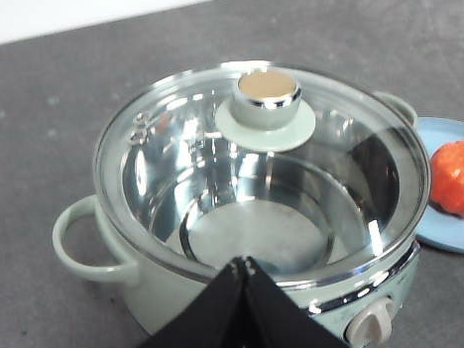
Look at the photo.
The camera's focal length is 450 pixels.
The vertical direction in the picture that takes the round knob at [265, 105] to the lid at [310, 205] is down.
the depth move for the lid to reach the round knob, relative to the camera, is closer
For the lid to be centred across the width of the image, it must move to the left.
